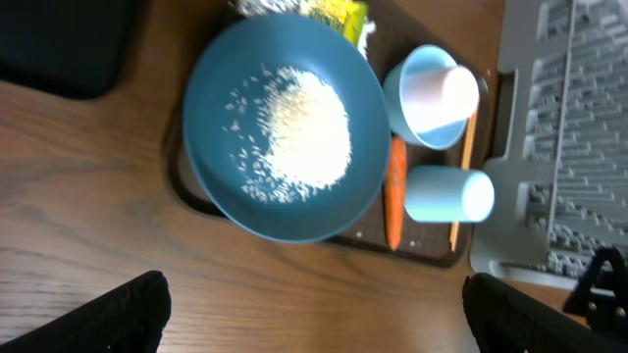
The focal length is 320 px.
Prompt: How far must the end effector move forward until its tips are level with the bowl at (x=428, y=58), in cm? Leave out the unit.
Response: 32.7

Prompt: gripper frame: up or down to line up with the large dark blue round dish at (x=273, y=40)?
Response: up

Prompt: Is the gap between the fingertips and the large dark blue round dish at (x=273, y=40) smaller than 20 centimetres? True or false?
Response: false

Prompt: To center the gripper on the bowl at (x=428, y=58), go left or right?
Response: right

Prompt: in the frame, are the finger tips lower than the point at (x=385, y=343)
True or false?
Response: false

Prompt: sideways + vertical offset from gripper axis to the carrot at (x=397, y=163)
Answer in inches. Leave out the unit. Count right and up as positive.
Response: (3.7, -2.9)

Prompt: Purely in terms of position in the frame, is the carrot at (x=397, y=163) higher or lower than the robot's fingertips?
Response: higher

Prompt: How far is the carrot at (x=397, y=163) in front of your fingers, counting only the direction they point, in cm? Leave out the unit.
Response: 26.4

